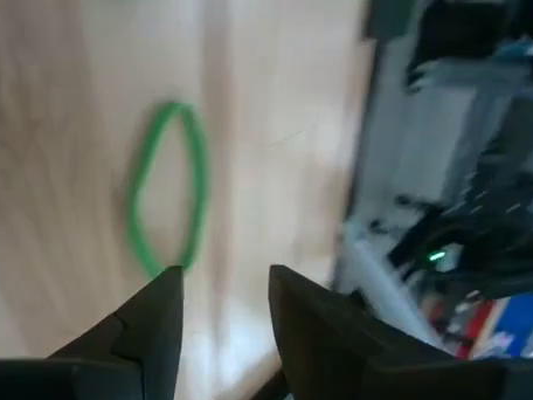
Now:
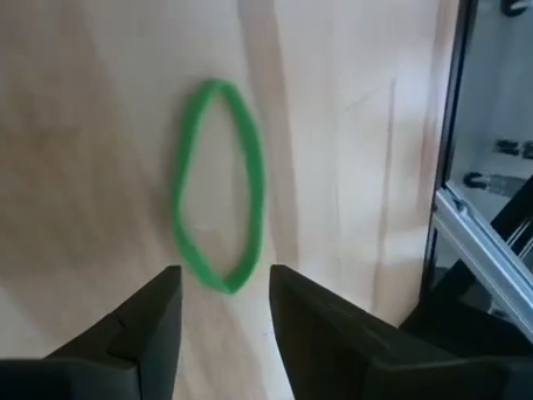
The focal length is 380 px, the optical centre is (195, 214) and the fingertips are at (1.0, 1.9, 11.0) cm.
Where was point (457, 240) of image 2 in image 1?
[356, 266]
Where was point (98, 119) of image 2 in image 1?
[80, 120]
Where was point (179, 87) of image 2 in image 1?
[148, 103]
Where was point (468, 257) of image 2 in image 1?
[363, 283]
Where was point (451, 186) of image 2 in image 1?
[355, 220]
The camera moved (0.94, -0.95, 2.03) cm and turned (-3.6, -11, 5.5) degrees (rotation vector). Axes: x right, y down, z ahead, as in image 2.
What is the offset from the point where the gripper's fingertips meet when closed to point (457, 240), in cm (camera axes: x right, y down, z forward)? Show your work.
Match in image 1: (356, 266)
Lens distortion: small
With the camera's turn undone = (356, 266) rotated by (3.6, 11, -5.5) degrees = (453, 225)
Disparity in y = 225 - 240 = -15 px
Pixels from centre = 225 - 214 = 11 px
Depth = (focal length * move down - pixels from centre * move ahead) / disparity = (380 * (-0.95) - 11 * 2.03) / (-15) = (-361 - 22.33) / (-15) = -383.33 / (-15) = 25.6 cm
Right of the camera ~ 17.9 cm
Down from the camera ~ 1.8 cm
From the fingertips = (right, down, depth) - fingertips = (17.9, 1.8, 25.6) - (1.0, 1.9, 11.0) = (16.9, -0.1, 14.6) cm
If I closed now, would that point be between the fingertips? no
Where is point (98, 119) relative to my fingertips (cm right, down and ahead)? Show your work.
Match in image 1: (80, 120)
Lens distortion: small
With the camera's turn undone = (80, 120) rotated by (3.6, 11, -5.5) degrees = (146, 106)
Disparity in x = 146 - 98 = 48 px
Pixels from centre = 146 - 195 = -49 px
Depth = (focal length * move right - pixels from centre * move ahead) / disparity = (380 * 0.94 - (-49) * 2.03) / 48 = (357.2 - (-99.47)) / 48 = 456.67 / 48 = 9.5 cm
Right of the camera = (x - centre x) * depth / focal length = (98 - 195) * 9.5 / 380 = -2.4 cm
Down from the camera = (y - centre y) * depth / focal length = (119 - 214) * 9.5 / 380 = -2.4 cm
From the fingertips = (right, down, depth) - fingertips = (-2.4, -2.4, 9.5) - (1.0, 1.9, 11.0) = (-3.4, -4.3, -1.5) cm
If I closed now, would that point be between the fingertips? no
